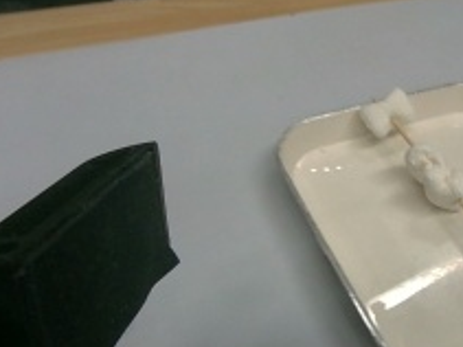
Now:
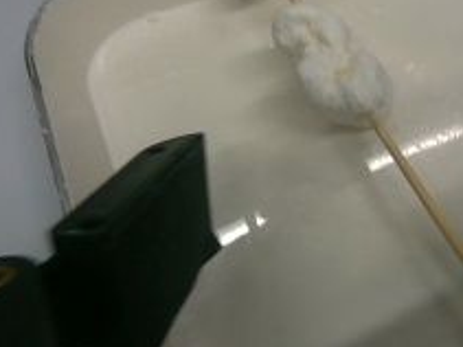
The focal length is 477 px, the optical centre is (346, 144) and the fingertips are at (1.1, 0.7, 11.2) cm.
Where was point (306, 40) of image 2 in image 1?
[426, 162]
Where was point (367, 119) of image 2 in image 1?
[458, 203]
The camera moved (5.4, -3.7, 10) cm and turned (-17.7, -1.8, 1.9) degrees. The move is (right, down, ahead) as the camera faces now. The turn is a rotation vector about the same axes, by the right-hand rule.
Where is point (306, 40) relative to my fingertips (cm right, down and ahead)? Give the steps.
In image 1: (426, 162)
Lens distortion: small
With the camera's turn undone = (426, 162) rotated by (17.7, 1.8, -1.9) degrees = (443, 8)
Parallax in x = 443 - 306 = 137 px
Pixels from centre = 443 - 346 = 97 px
Depth = (focal length * move right - pixels from centre * move ahead) / parallax = (477 * 5.4 - 97 * 10) / 137 = (2575.8 - 970) / 137 = 1605.8 / 137 = 11.7 cm
Right of the camera = (x - centre x) * depth / focal length = (306 - 346) * 11.7 / 477 = -1.0 cm
Down from the camera = (y - centre y) * depth / focal length = (40 - 144) * 11.7 / 477 = -2.6 cm
Offset = (right, down, depth) - fingertips = (-1.0, -2.6, 11.7) - (1.1, 0.7, 11.2) = (-2.1, -3.3, 0.5) cm
Between the fingers? no
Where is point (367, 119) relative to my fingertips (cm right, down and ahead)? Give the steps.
In image 1: (458, 203)
Lens distortion: small
With the camera's turn undone = (458, 203) rotated by (17.7, 1.8, -1.9) degrees = (475, 50)
Parallax in x = 475 - 367 = 108 px
Pixels from centre = 475 - 346 = 129 px
Depth = (focal length * move right - pixels from centre * move ahead) / parallax = (477 * 5.4 - 129 * 10) / 108 = (2575.8 - 1290) / 108 = 1285.8 / 108 = 11.9 cm
Right of the camera = (x - centre x) * depth / focal length = (367 - 346) * 11.9 / 477 = 0.5 cm
Down from the camera = (y - centre y) * depth / focal length = (119 - 144) * 11.9 / 477 = -0.6 cm
Offset = (right, down, depth) - fingertips = (0.5, -0.6, 11.9) - (1.1, 0.7, 11.2) = (-0.6, -1.3, 0.7) cm
Between the fingers? maybe
